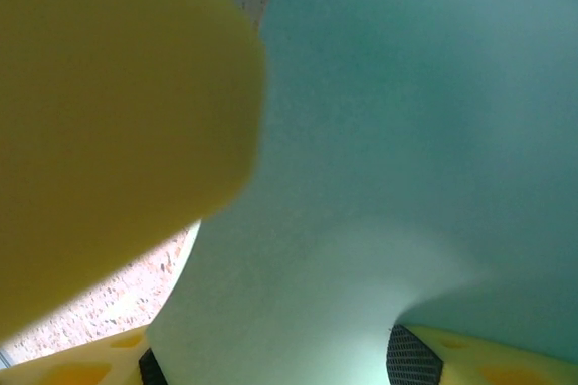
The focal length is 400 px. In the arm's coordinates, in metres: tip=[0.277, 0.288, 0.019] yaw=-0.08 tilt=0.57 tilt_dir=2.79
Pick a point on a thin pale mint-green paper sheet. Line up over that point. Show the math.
Thin pale mint-green paper sheet: at (426, 190)
Spot straight below the gripper: (290, 340)
Gap right in the picture ≈ 0.025 m
Gap up in the picture ≈ 0.038 m
Picture right, in the arm's axes = (cos(yaw), sin(yaw)) = (cos(-0.08), sin(-0.08)) = (0.997, -0.080)
Picture up, in the arm's axes = (-sin(yaw), cos(yaw)) = (0.080, 0.997)
Move = gap right × picture right + gap up × picture up = 0.025 × (0.997, -0.080) + 0.038 × (0.080, 0.997) = (0.028, 0.036) m
New position = tip + move = (0.277, 0.288) + (0.028, 0.036) = (0.305, 0.324) m
Distance to move = √(0.028² + 0.036²) = 0.046 m
Lined up before moving (within 0.02 m)? 0.046 ≥ 0.02, so no
